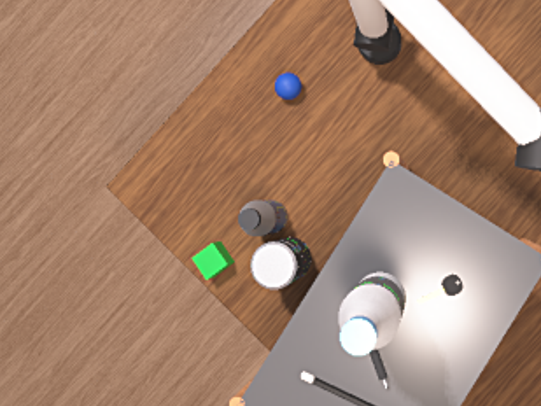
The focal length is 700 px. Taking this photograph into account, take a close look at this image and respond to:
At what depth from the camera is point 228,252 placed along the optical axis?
114.0 centimetres

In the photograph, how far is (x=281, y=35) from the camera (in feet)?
3.673

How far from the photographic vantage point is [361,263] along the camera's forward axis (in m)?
0.832

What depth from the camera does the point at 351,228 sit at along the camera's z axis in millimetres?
834

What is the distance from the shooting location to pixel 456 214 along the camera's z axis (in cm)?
80.5

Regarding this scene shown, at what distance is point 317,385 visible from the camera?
0.839 meters

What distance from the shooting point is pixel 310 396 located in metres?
0.847

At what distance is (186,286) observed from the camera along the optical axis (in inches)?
72.51

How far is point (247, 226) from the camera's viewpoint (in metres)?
0.989
